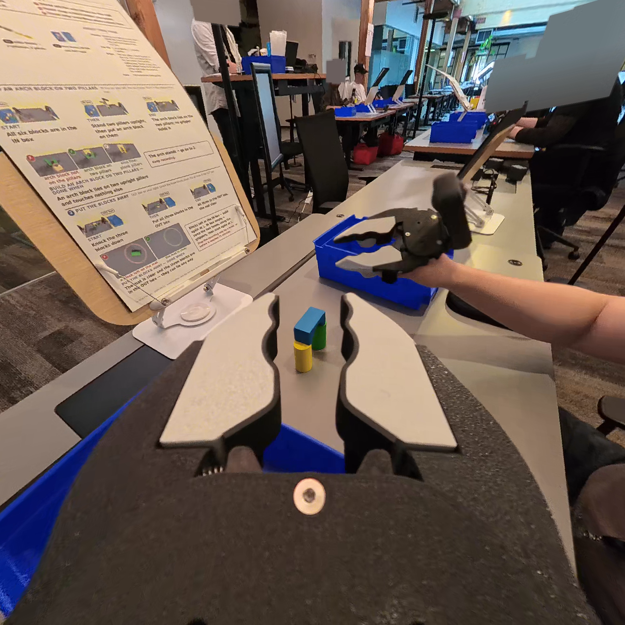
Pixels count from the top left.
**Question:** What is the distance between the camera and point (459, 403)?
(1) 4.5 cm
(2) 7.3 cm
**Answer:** 2

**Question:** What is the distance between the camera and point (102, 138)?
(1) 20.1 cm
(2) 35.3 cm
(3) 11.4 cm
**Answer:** 2

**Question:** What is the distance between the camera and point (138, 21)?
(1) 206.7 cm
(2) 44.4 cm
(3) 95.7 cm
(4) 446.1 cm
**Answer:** 1

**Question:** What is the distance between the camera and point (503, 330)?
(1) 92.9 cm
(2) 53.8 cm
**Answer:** 2

